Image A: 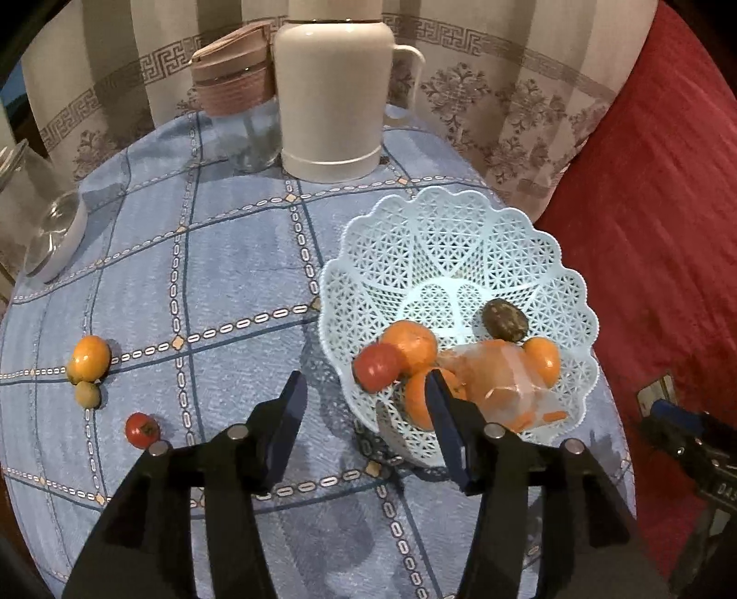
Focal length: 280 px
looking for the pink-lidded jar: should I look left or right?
Left
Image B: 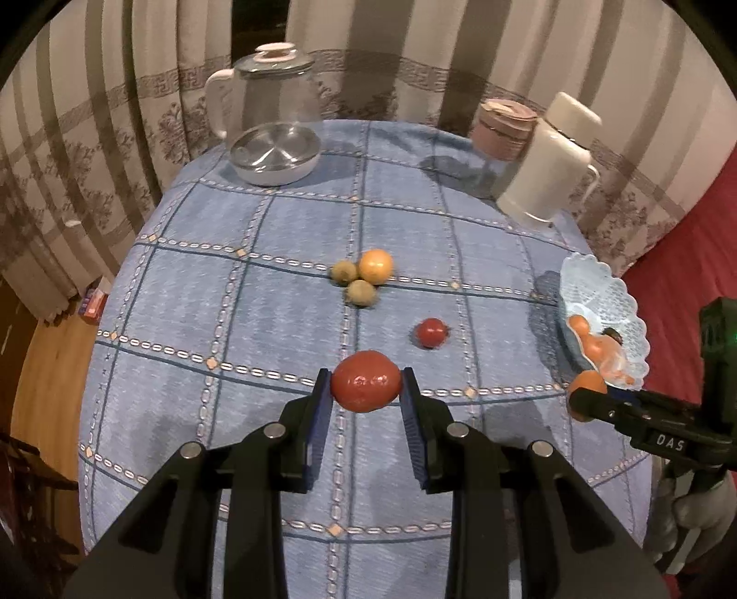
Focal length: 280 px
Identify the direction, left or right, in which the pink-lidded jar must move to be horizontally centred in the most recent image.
Left
